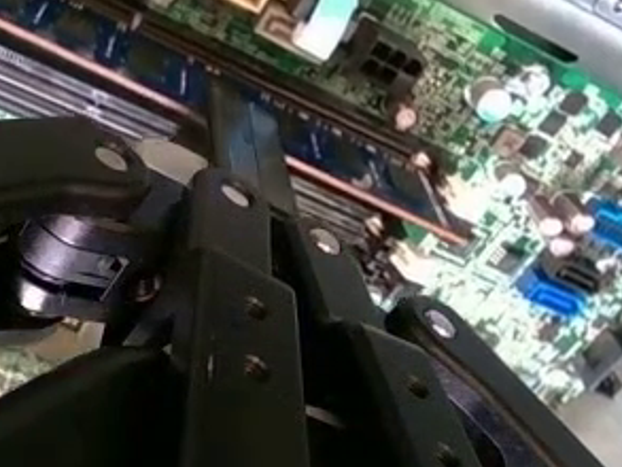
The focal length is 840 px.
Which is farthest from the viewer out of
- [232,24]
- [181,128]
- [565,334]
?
[565,334]

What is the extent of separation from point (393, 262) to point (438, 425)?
123 millimetres

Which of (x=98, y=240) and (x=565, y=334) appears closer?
(x=98, y=240)

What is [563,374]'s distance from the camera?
0.877 ft

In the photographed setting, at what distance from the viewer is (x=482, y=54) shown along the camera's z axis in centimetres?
20.2

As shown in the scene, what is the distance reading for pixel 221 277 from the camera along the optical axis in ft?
0.314

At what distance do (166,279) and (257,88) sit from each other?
0.298ft

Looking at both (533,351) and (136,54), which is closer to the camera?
(136,54)

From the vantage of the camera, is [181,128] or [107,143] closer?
[107,143]

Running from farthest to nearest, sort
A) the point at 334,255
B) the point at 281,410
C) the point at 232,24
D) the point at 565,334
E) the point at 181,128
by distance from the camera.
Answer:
the point at 565,334 > the point at 232,24 > the point at 181,128 > the point at 334,255 > the point at 281,410

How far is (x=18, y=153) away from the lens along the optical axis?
0.098 m

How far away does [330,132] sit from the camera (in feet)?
0.620

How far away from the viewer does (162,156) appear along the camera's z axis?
128mm

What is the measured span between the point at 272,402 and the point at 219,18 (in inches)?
4.85

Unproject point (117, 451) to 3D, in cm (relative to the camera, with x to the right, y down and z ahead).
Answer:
(-1.7, 1.9, 7.4)

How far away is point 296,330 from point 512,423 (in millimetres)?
32

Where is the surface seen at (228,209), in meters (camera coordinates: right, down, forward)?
(-0.012, -0.004, 0.120)

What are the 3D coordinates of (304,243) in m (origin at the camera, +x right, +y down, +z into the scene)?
(-0.001, 0.001, 0.126)

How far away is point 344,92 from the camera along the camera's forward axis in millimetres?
202

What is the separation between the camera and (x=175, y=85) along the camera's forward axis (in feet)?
0.556

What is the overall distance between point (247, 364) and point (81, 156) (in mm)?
41

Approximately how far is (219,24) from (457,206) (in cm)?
6.9

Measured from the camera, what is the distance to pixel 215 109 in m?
0.156
